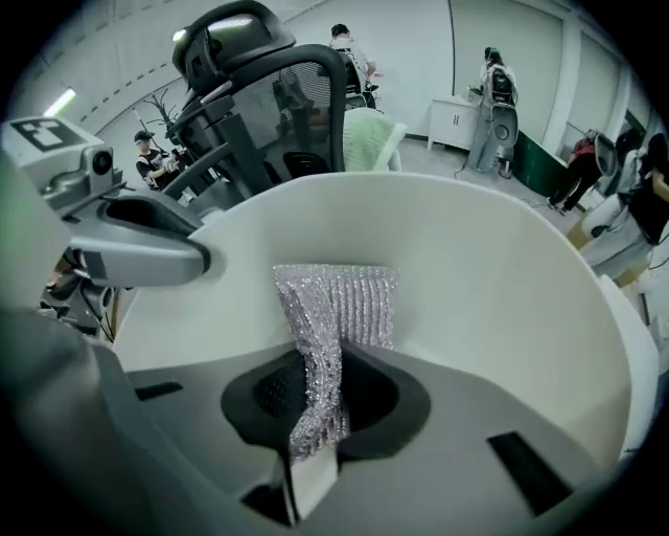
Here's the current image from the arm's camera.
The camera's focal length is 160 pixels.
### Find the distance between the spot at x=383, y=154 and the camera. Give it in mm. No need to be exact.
524 mm

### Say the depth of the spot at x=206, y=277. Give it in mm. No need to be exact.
91 mm

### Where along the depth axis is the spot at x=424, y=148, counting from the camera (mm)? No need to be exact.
1810 mm

